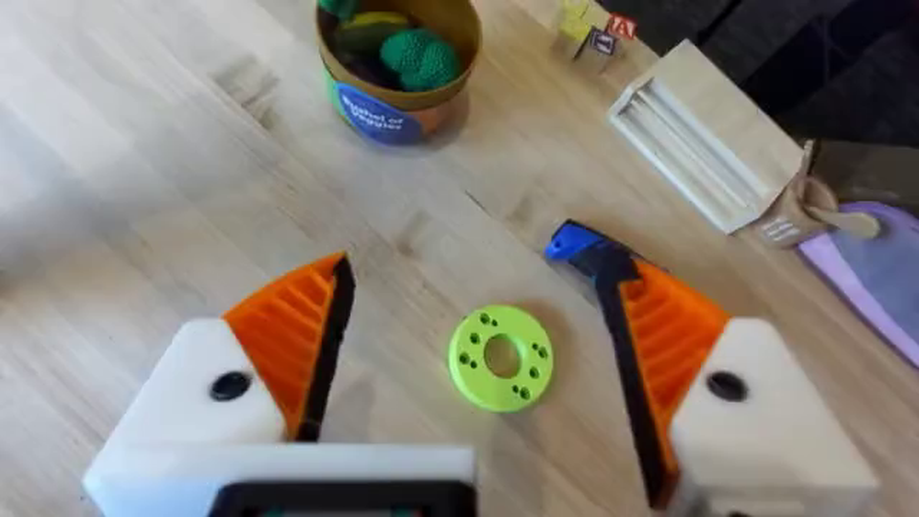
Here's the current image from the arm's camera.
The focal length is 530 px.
[request] Edge to edge, how wide is the lime-green round disc located at x=500, y=358? Give it in inches. Reply in plain English.
[reply] I'd estimate 3.4 inches.
[request] i need the depth for the screwdriver located at x=588, y=247
Give it in inches. Reply in plain English.
[reply] The screwdriver located at x=588, y=247 sits about 18.7 inches away.
